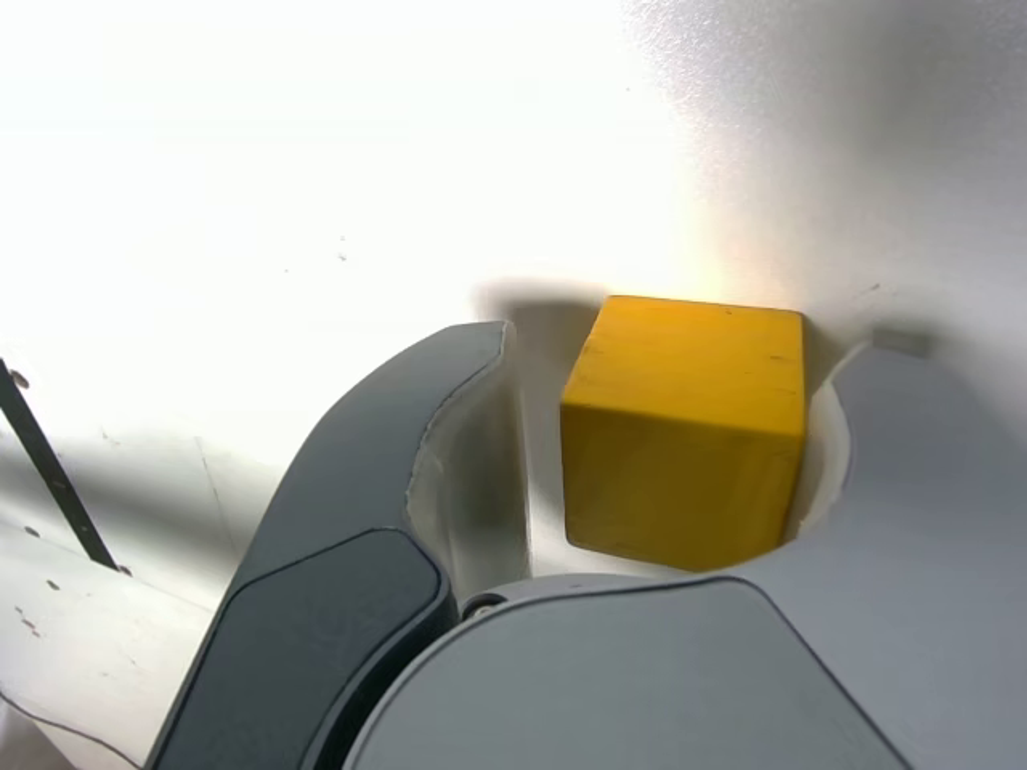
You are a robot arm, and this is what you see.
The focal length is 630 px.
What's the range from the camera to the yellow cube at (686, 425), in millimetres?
Roughly 101 mm.
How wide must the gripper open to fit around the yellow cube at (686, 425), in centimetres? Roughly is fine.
Roughly 4 cm.
